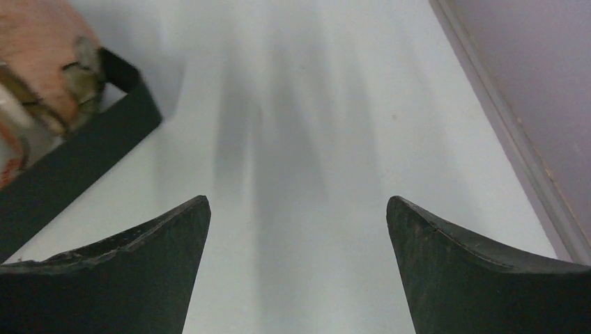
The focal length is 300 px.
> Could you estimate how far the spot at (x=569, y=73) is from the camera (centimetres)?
30.8 cm.
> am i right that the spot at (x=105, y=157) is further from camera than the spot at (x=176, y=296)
Yep.
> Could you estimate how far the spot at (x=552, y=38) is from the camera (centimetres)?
32.1 cm.
